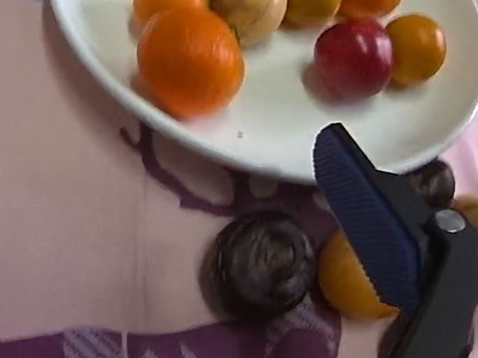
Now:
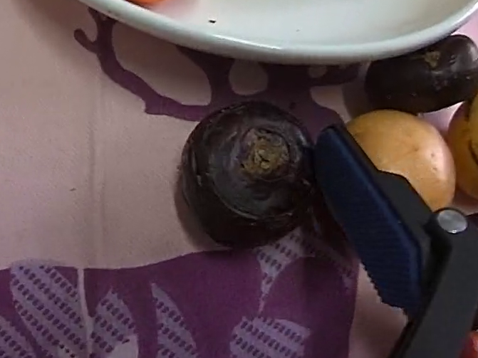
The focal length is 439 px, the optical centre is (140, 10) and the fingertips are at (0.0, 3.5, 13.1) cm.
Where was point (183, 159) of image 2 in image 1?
[208, 249]
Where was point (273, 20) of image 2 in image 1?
[289, 139]
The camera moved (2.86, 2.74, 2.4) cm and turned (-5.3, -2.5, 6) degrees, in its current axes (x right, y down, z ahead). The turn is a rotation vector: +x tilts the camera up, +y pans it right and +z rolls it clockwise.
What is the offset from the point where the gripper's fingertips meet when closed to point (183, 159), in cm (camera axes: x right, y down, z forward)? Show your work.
Match in image 1: (208, 249)
Lens distortion: too large to triangulate
Estimated depth ~ 13.2 cm
Right of the camera ~ 1.3 cm
Down from the camera ~ 4.7 cm
Offset = (right, down, depth) - fingertips = (1.3, 4.7, 13.2) - (0.0, 3.5, 13.1) = (1.3, 1.2, 0.1) cm
If I closed now, would that point be between the fingertips? maybe
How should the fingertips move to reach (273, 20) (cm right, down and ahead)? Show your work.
Match in image 1: (289, 139)
Lens distortion: too large to triangulate
Estimated depth ~ 15.7 cm
Right of the camera = (x - centre x) * depth / focal length = (273 - 140) * 15.7 / 439 = 4.8 cm
Down from the camera = (y - centre y) * depth / focal length = (20 - 10) * 15.7 / 439 = 0.4 cm
Offset = (right, down, depth) - fingertips = (4.8, 0.4, 15.7) - (0.0, 3.5, 13.1) = (4.8, -3.1, 2.6) cm
If I closed now, would that point be between the fingertips? no
